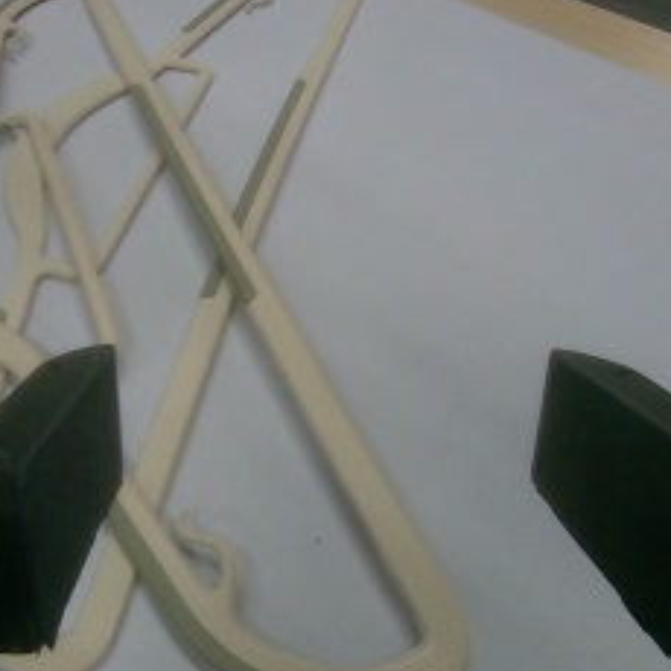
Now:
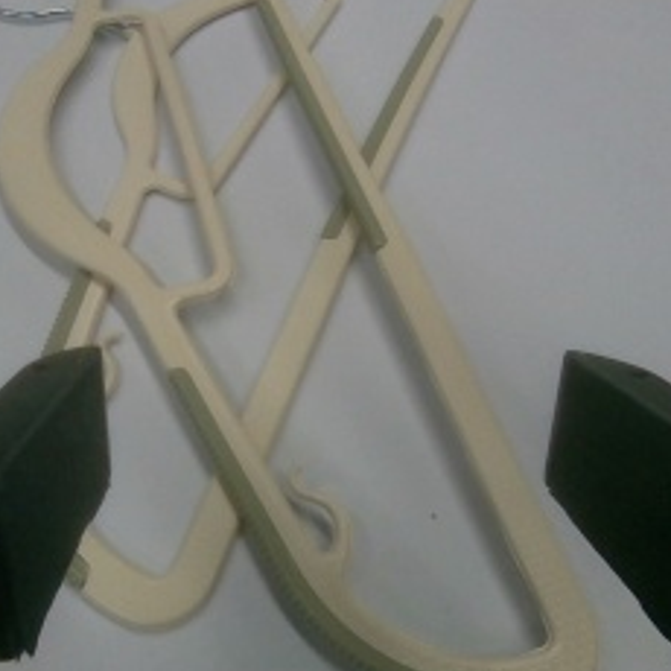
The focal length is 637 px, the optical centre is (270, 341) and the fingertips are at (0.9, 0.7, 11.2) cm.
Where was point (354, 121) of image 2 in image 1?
[226, 187]
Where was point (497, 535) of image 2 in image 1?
[374, 549]
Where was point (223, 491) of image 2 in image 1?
[118, 546]
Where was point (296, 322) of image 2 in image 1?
[180, 379]
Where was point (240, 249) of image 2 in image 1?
[126, 319]
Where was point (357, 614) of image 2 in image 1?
[245, 642]
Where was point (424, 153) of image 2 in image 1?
[292, 207]
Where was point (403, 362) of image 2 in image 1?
[282, 401]
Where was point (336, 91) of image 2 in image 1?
[209, 162]
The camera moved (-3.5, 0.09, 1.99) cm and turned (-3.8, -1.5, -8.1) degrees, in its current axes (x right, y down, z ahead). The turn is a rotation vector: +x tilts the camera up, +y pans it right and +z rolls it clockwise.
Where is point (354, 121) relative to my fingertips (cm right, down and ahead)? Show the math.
In image 1: (226, 187)
Lens distortion: small
Without the rotation = (226, 187) rotated by (3.8, 1.5, 8.1) degrees = (268, 138)
Disparity in x = 268 - 354 = -86 px
Pixels from centre = 268 - 270 = -2 px
Depth = (focal length * move right - pixels from centre * move ahead) / disparity = (637 * (-3.5) - (-2) * 1.99) / (-86) = (-2229.5 - (-3.98)) / (-86) = -2225.52 / (-86) = 25.9 cm
Right of the camera = (x - centre x) * depth / focal length = (354 - 270) * 25.9 / 637 = 3.4 cm
Down from the camera = (y - centre y) * depth / focal length = (121 - 341) * 25.9 / 637 = -8.9 cm
Offset = (right, down, depth) - fingertips = (3.4, -8.9, 25.9) - (0.9, 0.7, 11.2) = (2.5, -9.6, 14.7) cm
Between the fingers? no
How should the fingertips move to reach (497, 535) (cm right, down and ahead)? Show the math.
In image 1: (374, 549)
Lens distortion: small
Without the rotation = (374, 549) rotated by (3.8, 1.5, 8.1) degrees = (362, 517)
Disparity in x = 362 - 497 = -135 px
Pixels from centre = 362 - 270 = 92 px
Depth = (focal length * move right - pixels from centre * move ahead) / disparity = (637 * (-3.5) - 92 * 1.99) / (-135) = (-2229.5 - 183.08) / (-135) = -2412.58 / (-135) = 17.9 cm
Right of the camera = (x - centre x) * depth / focal length = (497 - 270) * 17.9 / 637 = 6.4 cm
Down from the camera = (y - centre y) * depth / focal length = (535 - 341) * 17.9 / 637 = 5.5 cm
Offset = (right, down, depth) - fingertips = (6.4, 5.5, 17.9) - (0.9, 0.7, 11.2) = (5.5, 4.8, 6.7) cm
Between the fingers? no
